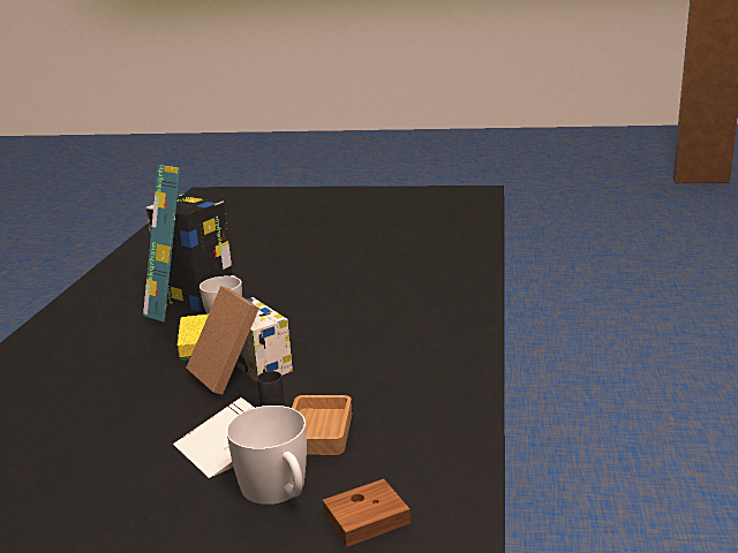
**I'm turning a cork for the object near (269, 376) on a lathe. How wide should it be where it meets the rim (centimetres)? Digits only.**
3.1

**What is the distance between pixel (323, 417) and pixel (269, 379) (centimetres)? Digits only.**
9.6

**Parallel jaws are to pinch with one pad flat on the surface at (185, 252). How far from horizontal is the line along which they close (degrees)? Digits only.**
0

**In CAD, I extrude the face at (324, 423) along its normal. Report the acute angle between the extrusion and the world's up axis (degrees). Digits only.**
0

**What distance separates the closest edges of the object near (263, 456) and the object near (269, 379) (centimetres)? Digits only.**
11.0

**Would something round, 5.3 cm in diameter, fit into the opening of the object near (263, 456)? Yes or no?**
yes

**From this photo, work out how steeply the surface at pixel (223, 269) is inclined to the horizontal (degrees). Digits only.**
90

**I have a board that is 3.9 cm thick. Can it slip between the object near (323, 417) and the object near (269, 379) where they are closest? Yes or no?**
no

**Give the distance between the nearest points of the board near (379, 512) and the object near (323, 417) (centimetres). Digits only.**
9.4

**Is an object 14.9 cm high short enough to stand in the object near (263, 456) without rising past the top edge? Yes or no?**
no

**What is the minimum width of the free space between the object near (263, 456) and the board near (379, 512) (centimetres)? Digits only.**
2.4

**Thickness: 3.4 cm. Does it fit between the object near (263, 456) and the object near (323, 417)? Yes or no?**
no

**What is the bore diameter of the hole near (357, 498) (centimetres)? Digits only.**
1.5

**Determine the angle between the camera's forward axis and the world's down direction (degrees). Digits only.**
68

